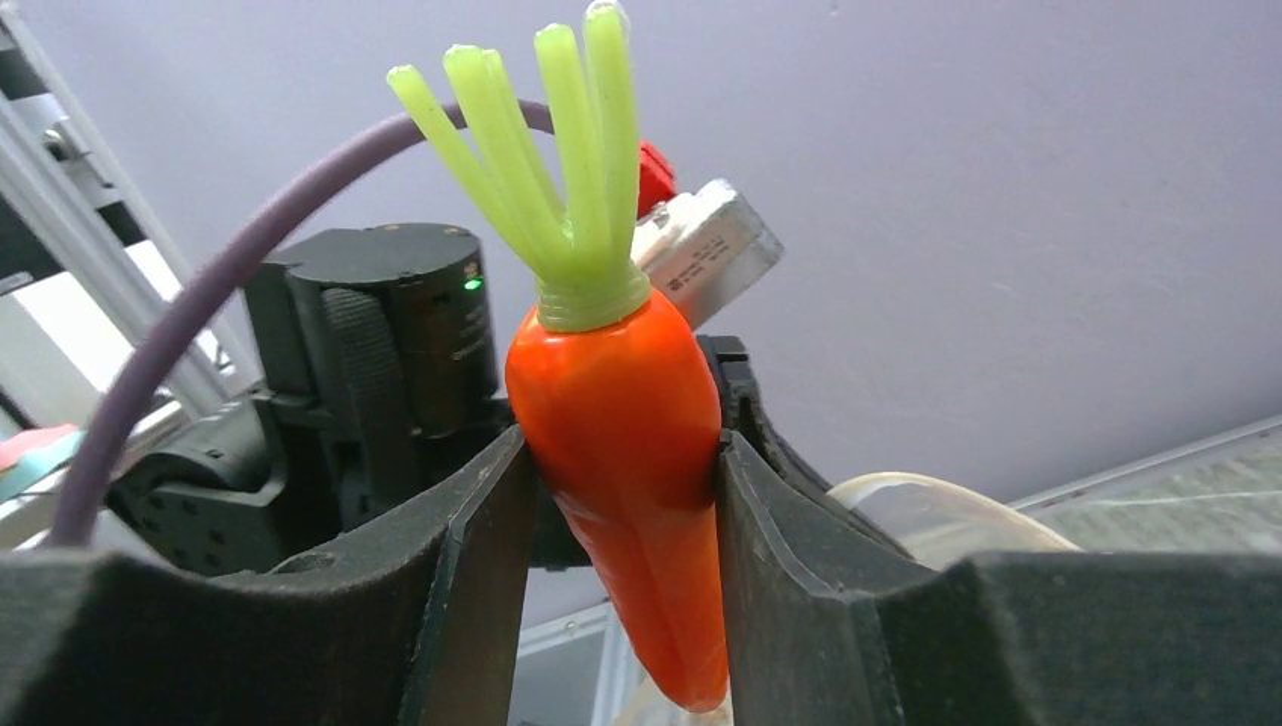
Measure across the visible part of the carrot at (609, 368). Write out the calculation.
Actual span ≈ 3.9 cm
Edges: (511, 405), (694, 337)
Apparent span = sqrt((694 - 511)^2 + (405 - 337)^2) = 195 px
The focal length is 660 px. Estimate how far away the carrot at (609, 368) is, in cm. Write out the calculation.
Distance from the camera = focal length * actual span / apparent span = 660 * 3.9 / 195 = 13.2 cm
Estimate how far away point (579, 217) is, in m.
0.11
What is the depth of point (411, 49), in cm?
48.5
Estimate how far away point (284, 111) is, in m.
0.51
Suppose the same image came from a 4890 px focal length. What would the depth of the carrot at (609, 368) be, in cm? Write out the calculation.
Distance from the camera = focal length * actual span / apparent span = 4890 * 3.9 / 195 = 97.8 cm
